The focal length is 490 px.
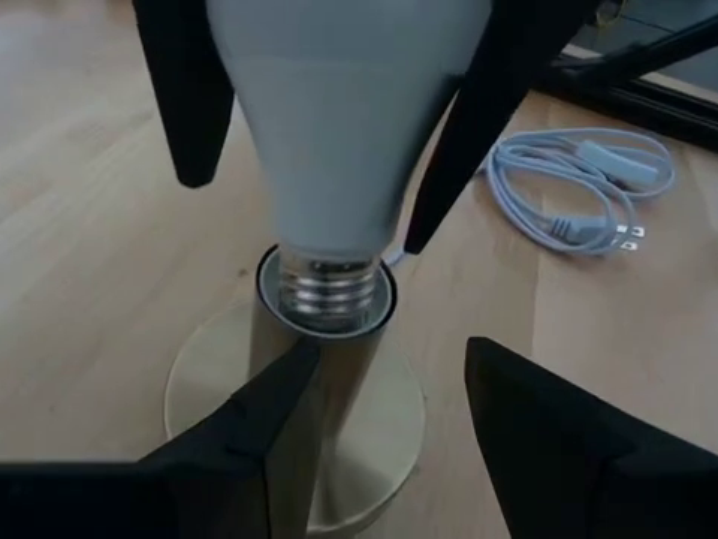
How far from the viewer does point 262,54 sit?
0.285 ft

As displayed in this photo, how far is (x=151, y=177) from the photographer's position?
27.0 cm

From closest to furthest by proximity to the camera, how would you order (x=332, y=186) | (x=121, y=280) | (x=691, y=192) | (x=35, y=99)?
(x=332, y=186)
(x=121, y=280)
(x=35, y=99)
(x=691, y=192)

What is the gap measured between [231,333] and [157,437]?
52 millimetres

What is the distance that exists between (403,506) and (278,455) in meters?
0.128

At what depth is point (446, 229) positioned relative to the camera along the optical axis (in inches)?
11.45

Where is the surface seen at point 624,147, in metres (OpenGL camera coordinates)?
(0.216, 0.099, -0.398)

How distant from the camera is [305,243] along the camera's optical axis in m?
0.108

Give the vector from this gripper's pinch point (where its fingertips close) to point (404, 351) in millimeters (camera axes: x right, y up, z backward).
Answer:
(13, -17, -112)

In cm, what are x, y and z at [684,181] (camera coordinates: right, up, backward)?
(26.9, 7.2, -40.3)

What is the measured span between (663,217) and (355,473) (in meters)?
0.311

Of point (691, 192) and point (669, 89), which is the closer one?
point (691, 192)

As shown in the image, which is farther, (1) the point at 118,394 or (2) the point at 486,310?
(2) the point at 486,310

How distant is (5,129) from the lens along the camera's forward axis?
0.274m

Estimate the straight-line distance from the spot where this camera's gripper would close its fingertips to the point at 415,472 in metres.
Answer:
0.093

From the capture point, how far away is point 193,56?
0.102 m

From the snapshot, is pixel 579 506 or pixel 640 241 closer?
pixel 579 506

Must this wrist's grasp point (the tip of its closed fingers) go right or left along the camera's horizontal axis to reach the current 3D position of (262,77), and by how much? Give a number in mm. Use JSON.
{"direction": "left", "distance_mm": 26}

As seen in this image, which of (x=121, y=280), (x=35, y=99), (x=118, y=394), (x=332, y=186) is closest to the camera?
(x=332, y=186)

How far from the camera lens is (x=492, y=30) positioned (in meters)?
0.085

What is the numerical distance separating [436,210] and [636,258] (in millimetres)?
264

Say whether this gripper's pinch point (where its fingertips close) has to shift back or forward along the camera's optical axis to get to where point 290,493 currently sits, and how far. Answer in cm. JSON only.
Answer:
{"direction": "back", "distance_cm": 3.8}

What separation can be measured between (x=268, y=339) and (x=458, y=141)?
0.070 meters

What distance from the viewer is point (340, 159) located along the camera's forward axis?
0.316 feet

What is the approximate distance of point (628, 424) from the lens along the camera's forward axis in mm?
68

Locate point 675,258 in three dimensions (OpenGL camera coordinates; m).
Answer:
(0.208, 0.007, -0.321)

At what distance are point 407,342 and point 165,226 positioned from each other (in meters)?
0.135
